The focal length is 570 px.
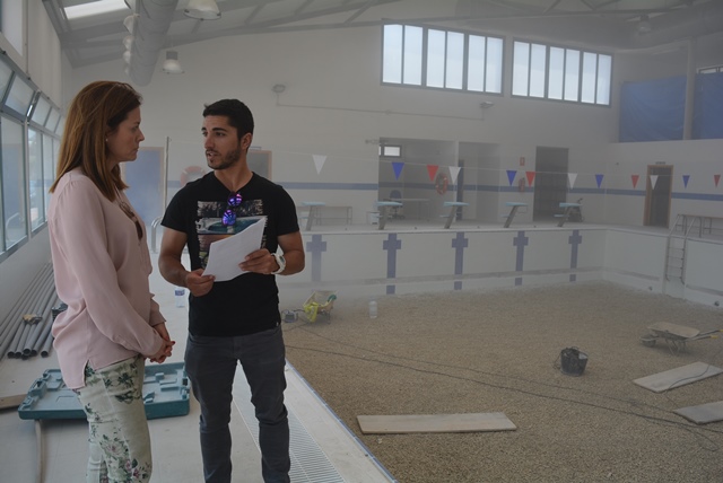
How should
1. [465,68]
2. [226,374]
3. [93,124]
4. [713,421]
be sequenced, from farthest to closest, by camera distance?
[465,68] > [713,421] > [226,374] > [93,124]

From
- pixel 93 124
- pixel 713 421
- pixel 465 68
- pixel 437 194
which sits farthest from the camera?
pixel 465 68

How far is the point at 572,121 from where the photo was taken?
15.3 meters

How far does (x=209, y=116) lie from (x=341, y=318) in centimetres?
543

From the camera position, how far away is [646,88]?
1517 cm

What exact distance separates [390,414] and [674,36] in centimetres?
1300

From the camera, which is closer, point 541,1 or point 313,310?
point 313,310

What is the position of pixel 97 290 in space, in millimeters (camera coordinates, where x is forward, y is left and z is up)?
(1264, 588, -110)

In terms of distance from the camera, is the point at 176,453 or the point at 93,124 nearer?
the point at 93,124

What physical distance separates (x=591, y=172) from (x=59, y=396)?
1047 centimetres

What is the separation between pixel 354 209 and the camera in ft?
32.4

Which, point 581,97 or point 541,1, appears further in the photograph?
point 581,97

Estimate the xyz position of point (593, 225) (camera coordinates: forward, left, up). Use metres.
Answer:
(10.14, -4.15, 0.29)

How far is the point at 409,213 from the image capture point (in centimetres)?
955

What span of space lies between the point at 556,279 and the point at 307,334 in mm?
5036

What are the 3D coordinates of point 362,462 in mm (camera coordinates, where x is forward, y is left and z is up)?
(2326, -2, -906)

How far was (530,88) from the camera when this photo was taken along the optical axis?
14.8 m

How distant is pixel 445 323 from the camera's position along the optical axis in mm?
6883

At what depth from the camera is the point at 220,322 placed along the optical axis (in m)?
1.77

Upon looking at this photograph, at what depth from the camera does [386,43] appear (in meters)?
13.2

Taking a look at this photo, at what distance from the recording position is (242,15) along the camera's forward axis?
10.1 meters

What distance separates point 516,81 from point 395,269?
860 cm

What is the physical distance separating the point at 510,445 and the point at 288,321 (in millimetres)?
3678
